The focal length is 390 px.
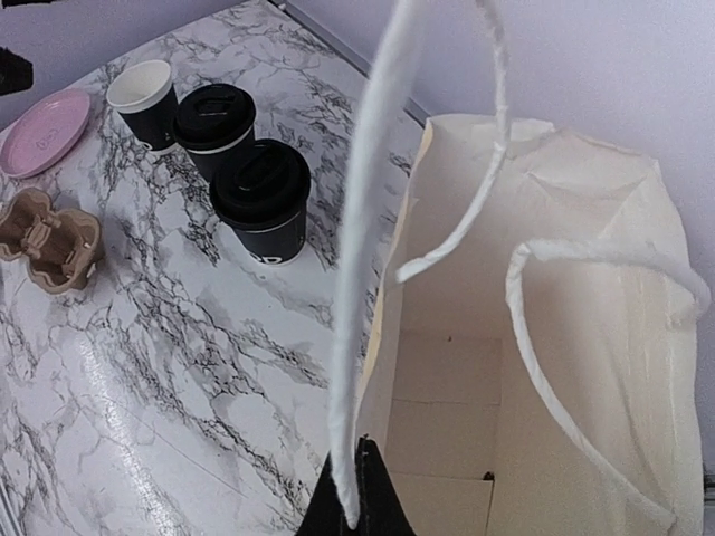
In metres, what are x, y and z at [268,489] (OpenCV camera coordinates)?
(-0.073, 0.206, 0.309)

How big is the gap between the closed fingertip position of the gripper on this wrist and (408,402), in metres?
0.253

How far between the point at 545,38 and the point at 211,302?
43.4 cm

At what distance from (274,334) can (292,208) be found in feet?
0.445

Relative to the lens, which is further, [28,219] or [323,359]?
[28,219]

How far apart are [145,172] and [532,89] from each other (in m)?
0.485

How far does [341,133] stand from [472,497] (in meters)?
0.446

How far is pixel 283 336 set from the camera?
1.224 ft

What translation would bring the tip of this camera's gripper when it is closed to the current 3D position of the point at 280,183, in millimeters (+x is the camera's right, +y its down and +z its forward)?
(-56, -118, 211)

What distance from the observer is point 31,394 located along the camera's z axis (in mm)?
327

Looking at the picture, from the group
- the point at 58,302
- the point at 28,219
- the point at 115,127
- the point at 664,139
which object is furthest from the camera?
the point at 115,127

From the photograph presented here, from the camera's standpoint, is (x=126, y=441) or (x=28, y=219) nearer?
(x=126, y=441)

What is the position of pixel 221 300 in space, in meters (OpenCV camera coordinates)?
(-0.132, 0.037, 0.387)

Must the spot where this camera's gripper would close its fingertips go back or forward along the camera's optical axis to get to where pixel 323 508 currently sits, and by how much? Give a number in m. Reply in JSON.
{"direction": "back", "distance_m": 0.030}

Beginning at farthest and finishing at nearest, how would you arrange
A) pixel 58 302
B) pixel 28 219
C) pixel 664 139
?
pixel 28 219, pixel 58 302, pixel 664 139

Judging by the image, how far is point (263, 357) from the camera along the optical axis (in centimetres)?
36.3

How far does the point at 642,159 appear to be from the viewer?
0.525 feet

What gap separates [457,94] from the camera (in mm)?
453

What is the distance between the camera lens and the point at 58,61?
1.753 feet

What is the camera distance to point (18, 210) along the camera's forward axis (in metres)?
0.399

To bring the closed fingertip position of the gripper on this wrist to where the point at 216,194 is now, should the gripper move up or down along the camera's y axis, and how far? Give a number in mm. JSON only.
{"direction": "up", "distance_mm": 111}

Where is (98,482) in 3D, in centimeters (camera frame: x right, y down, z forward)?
(-25.7, 22.4, 29.5)

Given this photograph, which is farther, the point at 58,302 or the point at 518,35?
the point at 58,302

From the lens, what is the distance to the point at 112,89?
0.384 metres

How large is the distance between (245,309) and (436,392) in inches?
8.07

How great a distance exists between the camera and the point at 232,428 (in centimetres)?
33.3

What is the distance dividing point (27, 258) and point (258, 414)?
340mm
